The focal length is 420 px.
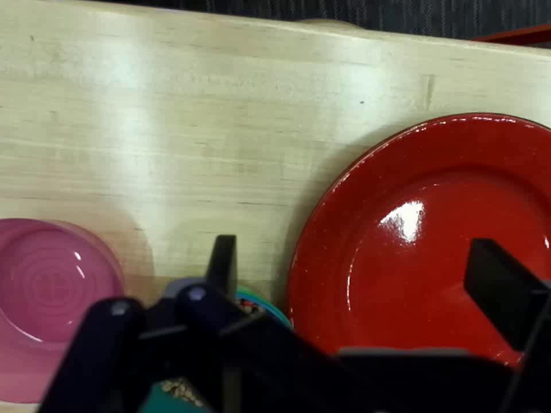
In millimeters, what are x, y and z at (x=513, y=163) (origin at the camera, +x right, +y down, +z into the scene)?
(171, -31, 301)

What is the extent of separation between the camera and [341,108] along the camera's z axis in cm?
29.7

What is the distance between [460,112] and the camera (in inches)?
12.07

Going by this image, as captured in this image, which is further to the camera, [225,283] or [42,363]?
[42,363]

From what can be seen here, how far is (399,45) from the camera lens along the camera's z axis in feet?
0.960

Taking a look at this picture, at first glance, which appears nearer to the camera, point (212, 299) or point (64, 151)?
point (212, 299)

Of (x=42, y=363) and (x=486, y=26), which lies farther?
(x=486, y=26)

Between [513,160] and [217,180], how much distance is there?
21.2cm

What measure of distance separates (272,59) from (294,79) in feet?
0.064

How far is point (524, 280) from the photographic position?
0.415ft

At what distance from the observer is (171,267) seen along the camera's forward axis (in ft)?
1.005

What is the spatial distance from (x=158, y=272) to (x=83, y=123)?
11.5cm

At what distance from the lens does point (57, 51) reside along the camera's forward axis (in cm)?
27.1

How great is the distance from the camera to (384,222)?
312mm

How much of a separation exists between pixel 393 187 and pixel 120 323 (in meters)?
0.238

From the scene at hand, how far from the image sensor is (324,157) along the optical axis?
0.302 meters

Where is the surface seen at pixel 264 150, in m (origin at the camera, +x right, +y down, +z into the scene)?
(-0.008, -0.040, 0.297)
